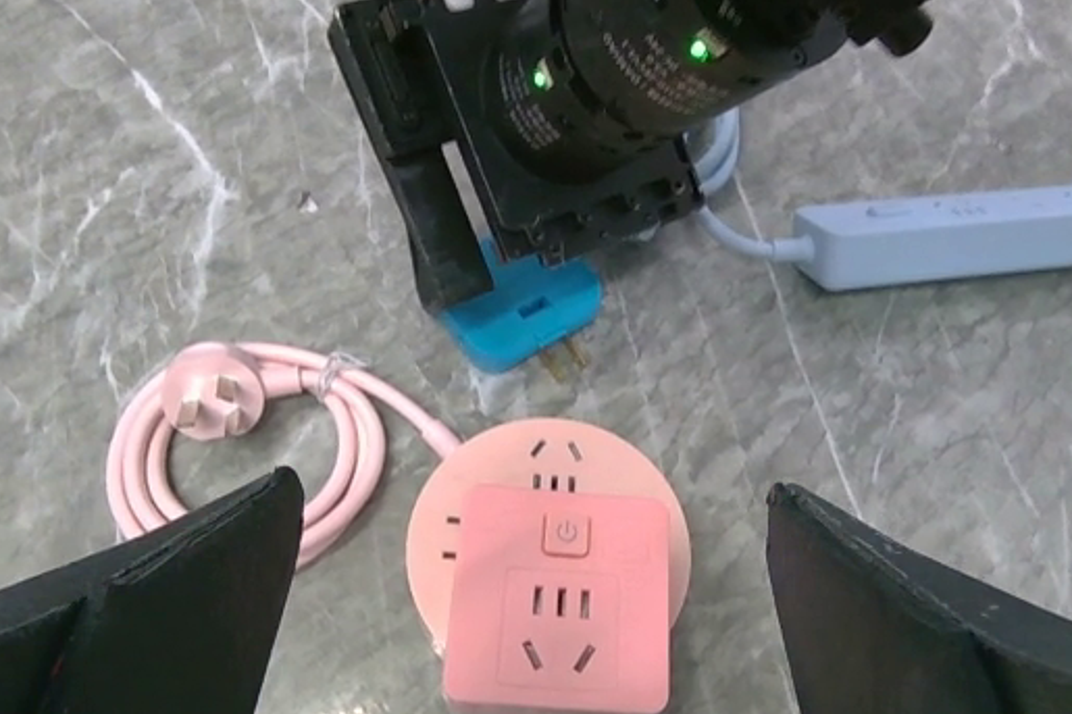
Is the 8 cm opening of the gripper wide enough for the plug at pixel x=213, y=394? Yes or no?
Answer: yes
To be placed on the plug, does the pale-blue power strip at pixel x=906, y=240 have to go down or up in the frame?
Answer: down
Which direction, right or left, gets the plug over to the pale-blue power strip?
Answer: right
